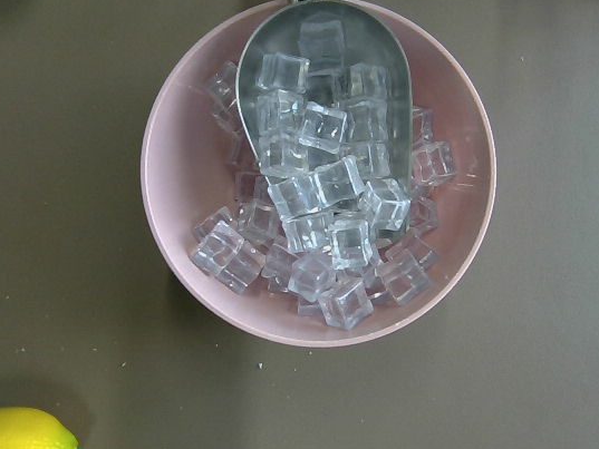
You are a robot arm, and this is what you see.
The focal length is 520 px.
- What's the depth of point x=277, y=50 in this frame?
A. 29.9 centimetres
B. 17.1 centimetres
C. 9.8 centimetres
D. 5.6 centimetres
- A. 29.9 centimetres
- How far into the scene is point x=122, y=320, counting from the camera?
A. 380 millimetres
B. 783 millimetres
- A. 380 millimetres
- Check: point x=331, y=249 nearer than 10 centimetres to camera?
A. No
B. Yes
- A. No
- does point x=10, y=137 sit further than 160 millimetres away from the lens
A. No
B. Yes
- B. Yes
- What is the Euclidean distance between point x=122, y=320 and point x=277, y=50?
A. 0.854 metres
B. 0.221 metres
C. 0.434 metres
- B. 0.221 metres
